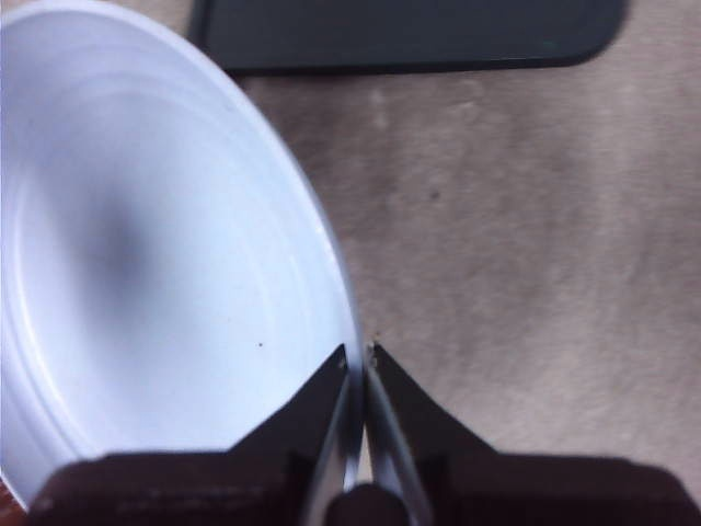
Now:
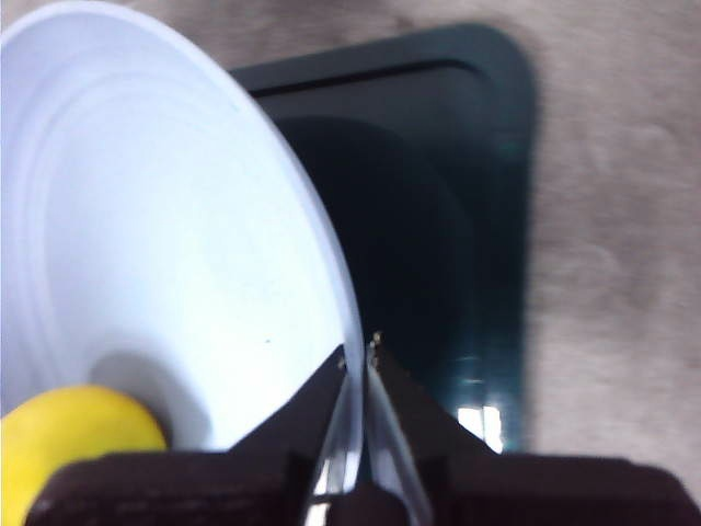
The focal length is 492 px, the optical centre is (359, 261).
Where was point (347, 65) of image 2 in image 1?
out of view
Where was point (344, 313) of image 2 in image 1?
moved
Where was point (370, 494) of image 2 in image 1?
on the gripper
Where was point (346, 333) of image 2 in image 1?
moved
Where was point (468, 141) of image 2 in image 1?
out of view
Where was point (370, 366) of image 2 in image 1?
on the gripper
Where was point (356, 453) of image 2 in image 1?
moved
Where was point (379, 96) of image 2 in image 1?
out of view
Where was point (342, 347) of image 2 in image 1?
on the gripper
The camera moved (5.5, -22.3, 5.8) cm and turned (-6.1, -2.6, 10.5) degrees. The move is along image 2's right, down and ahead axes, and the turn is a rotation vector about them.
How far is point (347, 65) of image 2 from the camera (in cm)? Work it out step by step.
Match in image 1: out of view, so can't triangulate
Estimated depth: about 16.9 cm
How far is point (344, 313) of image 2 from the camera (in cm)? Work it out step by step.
Match in image 1: it moved, so can't triangulate
Estimated depth: about 11.3 cm
